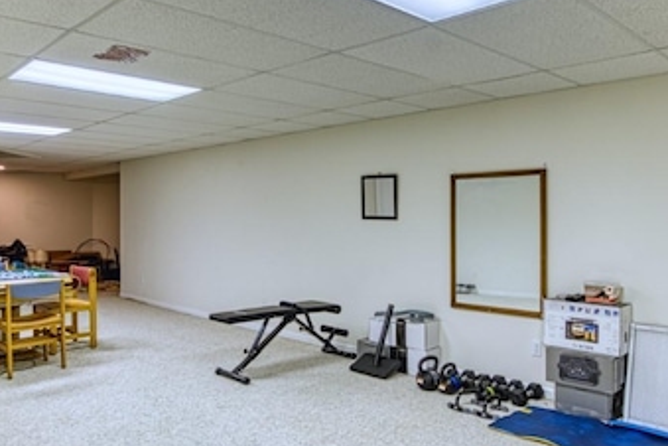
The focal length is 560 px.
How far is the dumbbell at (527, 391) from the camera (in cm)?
406.2
